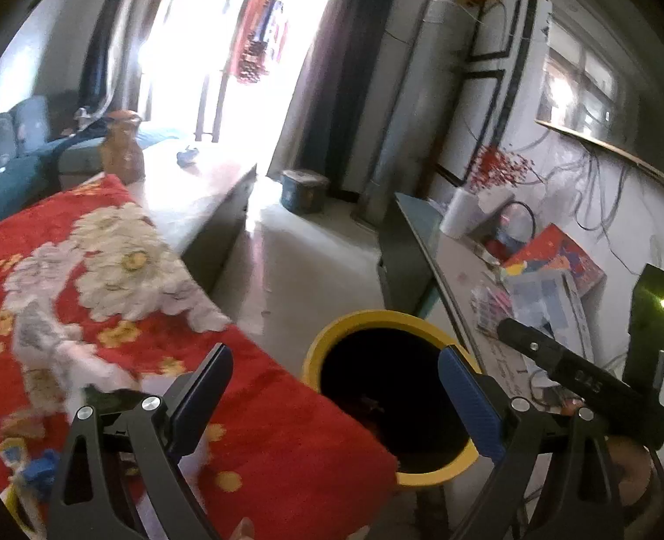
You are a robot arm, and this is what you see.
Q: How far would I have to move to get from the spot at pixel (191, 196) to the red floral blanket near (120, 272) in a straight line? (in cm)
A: 62.8
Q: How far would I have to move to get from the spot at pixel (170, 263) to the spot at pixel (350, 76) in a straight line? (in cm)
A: 183.7
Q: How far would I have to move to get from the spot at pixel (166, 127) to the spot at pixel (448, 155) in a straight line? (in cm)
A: 206.6
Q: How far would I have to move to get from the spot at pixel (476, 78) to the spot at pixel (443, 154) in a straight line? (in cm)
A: 62.8
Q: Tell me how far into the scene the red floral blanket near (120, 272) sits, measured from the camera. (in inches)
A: 9.9
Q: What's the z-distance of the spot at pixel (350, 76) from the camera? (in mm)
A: 1514
